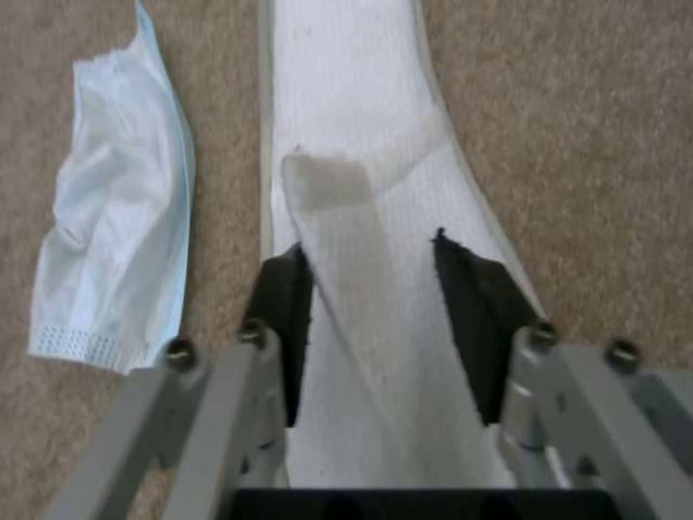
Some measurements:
Question: Tell me the distance from the camera to pixel (x=303, y=41). In inches, please.
Answer: 7.6 inches.

Question: Check whether the distance from the camera to pixel (x=505, y=50) is below 17 inches. (yes/no)
Answer: Yes.

Question: please estimate depth for pixel (x=494, y=27)
In inches, please.
Answer: 7.0 inches.

Question: how far away is pixel (x=470, y=310) from the camera in this shot
In inches, please.
Answer: 4.1 inches.

Question: what depth is pixel (x=296, y=123) at
In inches, please.
Answer: 7.2 inches.

